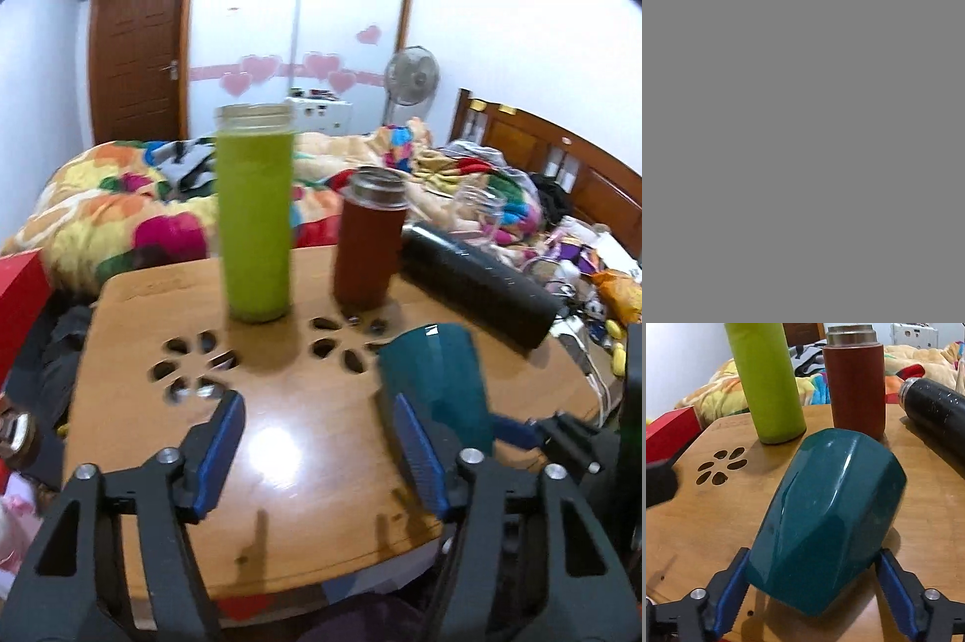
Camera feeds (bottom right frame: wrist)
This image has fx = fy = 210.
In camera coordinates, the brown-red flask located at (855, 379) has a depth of 0.17 m.
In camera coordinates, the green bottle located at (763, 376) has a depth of 0.20 m.
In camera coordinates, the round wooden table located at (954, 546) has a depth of 0.12 m.
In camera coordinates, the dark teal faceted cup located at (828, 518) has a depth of 0.08 m.
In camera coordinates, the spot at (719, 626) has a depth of 0.06 m.
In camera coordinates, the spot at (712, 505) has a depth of 0.20 m.
